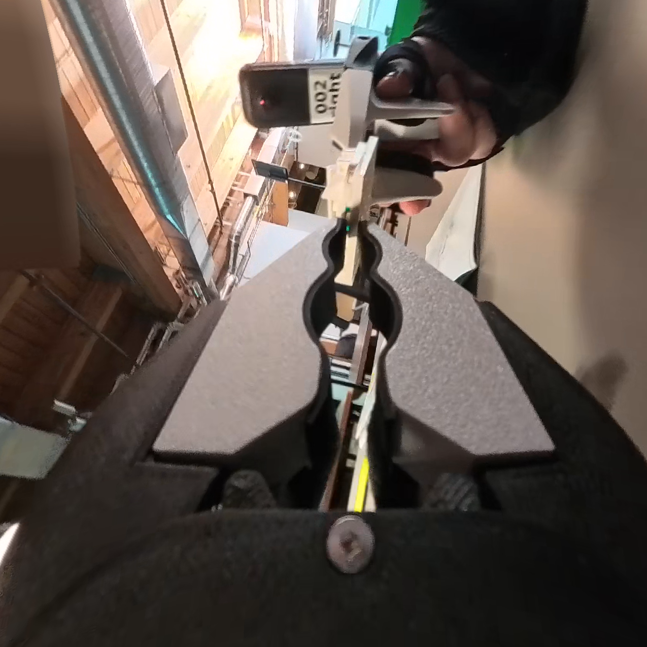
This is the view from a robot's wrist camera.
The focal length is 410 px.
how much farther the point at [58, 362] is than the point at [213, 623]:
4.10 metres
distance from the point at [496, 370] to the point at [85, 308]:
4.94 metres
distance from camera to the point at [496, 370]:
0.08 metres
real distance the point at [58, 362] to the point at [8, 439]:
1.18 metres
